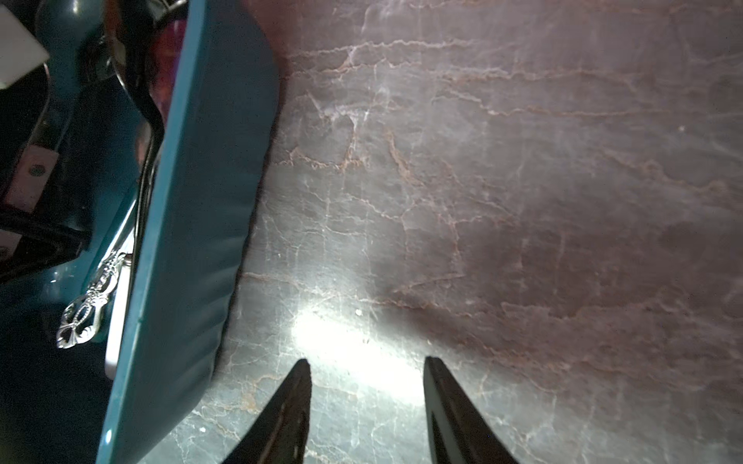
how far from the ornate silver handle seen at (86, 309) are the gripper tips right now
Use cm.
19.4 cm
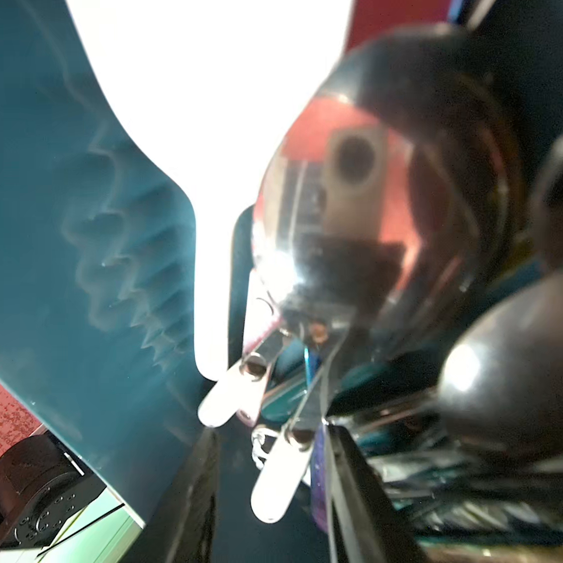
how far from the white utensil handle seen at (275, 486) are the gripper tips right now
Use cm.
2.9 cm
